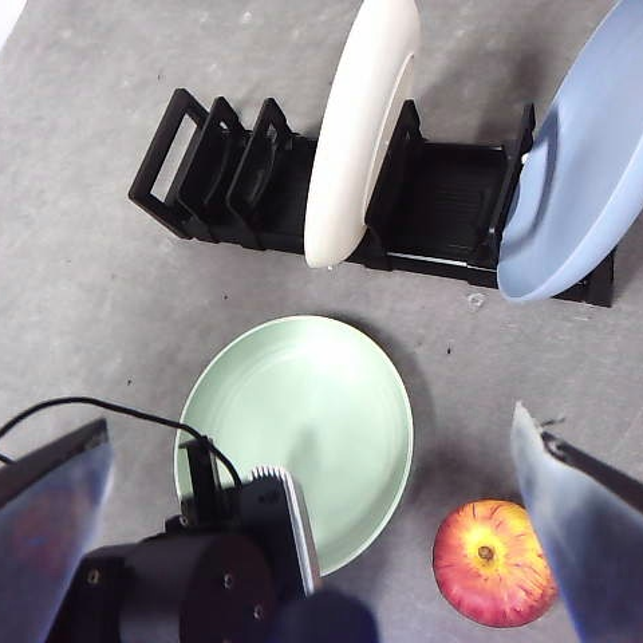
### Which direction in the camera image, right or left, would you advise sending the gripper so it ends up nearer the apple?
Right.

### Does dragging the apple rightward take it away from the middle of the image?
Yes.

